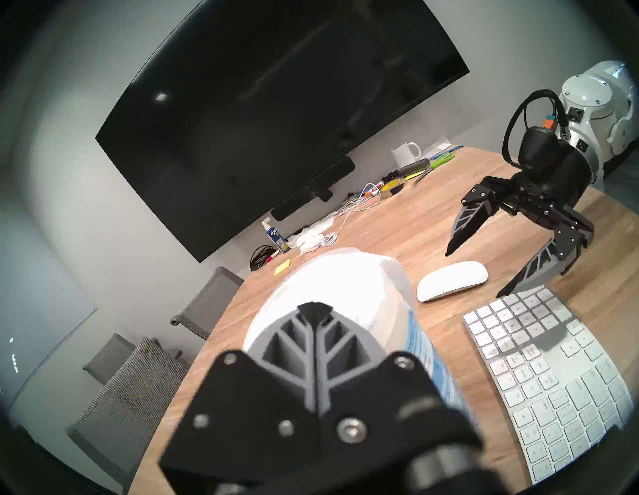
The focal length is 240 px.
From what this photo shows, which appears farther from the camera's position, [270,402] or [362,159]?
[362,159]

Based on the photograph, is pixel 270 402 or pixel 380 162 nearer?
pixel 270 402

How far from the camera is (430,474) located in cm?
4.0

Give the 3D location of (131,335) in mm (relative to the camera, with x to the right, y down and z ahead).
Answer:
(-1722, 822, 1988)

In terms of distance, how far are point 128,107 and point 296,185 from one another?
96.0 centimetres

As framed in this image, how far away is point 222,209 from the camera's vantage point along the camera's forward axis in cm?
123.3

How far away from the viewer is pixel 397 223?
0.684 m

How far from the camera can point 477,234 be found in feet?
1.408

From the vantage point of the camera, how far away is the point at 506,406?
7.36 inches

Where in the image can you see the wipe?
(332,287)

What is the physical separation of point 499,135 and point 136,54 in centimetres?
196.9

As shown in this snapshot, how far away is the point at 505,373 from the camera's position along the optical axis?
213 mm

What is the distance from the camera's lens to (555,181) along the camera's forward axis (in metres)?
0.201

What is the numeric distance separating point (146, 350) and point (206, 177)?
0.815 m

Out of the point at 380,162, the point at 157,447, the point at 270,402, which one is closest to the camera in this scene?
the point at 270,402

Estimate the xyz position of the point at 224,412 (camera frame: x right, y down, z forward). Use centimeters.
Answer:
(-2.4, 4.3, 5.7)

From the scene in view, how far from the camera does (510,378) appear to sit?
20.5 cm

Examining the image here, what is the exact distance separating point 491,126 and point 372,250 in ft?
3.385
